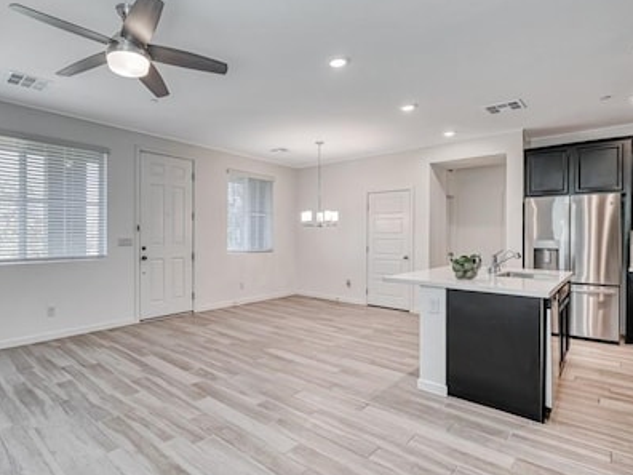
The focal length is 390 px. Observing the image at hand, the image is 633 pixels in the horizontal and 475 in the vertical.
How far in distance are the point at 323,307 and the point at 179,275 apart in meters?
2.51

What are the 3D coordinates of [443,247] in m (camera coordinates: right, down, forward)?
(2.09, 0.18, 7.02)

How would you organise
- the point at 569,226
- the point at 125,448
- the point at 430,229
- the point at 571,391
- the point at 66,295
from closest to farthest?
the point at 125,448 < the point at 571,391 < the point at 66,295 < the point at 569,226 < the point at 430,229

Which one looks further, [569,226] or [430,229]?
[430,229]

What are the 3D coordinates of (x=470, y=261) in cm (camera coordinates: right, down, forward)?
(121, 20, 337)

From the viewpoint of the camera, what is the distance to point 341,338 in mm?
4845

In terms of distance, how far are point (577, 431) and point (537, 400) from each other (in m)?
0.27

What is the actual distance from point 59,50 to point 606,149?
5.93 meters

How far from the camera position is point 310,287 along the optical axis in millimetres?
7890

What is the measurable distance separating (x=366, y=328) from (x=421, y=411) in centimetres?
244

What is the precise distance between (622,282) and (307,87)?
4323 millimetres

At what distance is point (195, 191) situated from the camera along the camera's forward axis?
5.98 meters

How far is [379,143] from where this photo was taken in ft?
20.6

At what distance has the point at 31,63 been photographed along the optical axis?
9.90 feet

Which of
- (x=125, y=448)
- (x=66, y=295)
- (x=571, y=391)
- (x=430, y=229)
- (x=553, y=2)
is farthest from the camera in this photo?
(x=430, y=229)

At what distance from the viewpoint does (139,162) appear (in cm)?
515

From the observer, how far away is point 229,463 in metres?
2.14

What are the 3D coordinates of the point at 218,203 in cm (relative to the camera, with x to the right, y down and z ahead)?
(-171, -56, 639)

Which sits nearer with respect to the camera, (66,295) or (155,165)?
(66,295)

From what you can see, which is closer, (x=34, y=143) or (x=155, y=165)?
(x=34, y=143)

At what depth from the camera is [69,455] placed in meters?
2.08

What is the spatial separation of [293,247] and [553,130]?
464cm

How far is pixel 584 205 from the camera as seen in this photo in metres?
5.21
